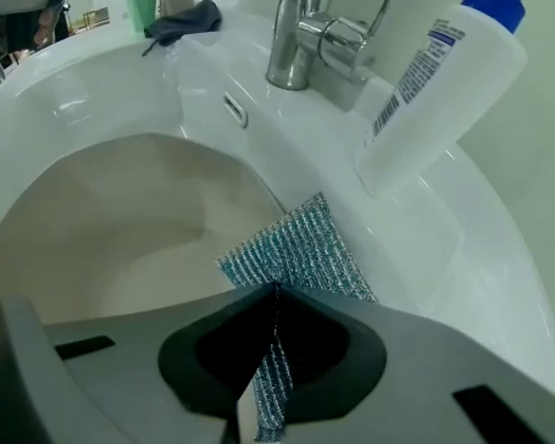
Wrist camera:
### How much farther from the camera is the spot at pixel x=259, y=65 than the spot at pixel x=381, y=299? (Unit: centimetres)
around 5.8 centimetres

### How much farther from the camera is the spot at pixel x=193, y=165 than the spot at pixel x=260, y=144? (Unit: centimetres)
around 3.7 centimetres

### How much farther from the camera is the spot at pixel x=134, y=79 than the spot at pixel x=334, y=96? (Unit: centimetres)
around 8.8 centimetres

